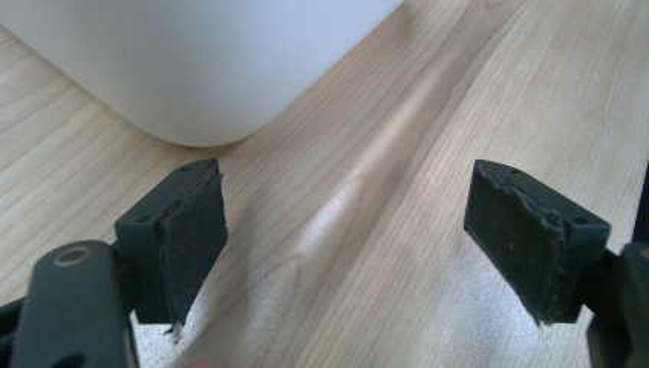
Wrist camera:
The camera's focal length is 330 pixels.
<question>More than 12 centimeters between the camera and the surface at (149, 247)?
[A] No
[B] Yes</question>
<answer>[A] No</answer>
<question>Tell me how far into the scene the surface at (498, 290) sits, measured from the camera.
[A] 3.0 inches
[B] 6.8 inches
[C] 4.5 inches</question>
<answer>[C] 4.5 inches</answer>
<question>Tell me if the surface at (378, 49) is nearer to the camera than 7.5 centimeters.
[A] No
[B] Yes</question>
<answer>[A] No</answer>
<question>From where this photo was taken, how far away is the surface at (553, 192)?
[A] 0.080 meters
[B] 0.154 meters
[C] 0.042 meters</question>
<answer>[A] 0.080 meters</answer>
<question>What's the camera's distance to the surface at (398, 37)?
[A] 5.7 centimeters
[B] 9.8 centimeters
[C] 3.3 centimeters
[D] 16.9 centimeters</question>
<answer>[D] 16.9 centimeters</answer>
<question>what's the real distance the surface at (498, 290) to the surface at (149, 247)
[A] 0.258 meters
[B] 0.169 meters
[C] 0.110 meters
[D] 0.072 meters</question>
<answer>[C] 0.110 meters</answer>
